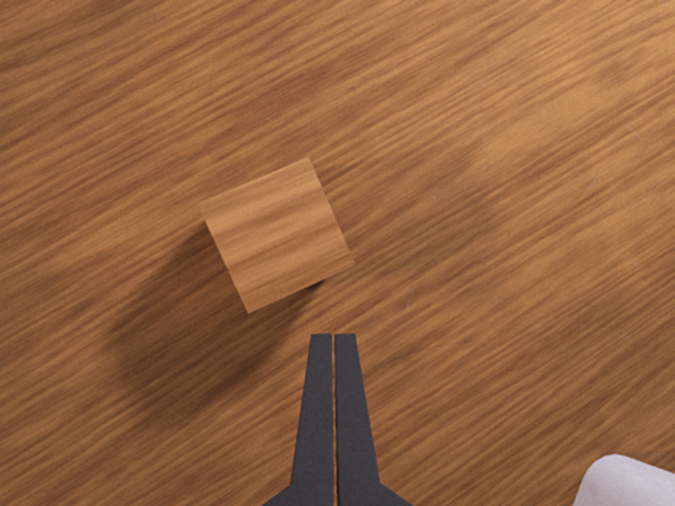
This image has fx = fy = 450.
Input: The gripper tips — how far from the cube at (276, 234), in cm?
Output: approx. 9.6 centimetres
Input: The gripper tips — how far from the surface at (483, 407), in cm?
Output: approx. 20.0 centimetres
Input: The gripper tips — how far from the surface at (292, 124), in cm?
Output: approx. 17.7 centimetres
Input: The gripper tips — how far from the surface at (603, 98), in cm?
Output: approx. 27.8 centimetres
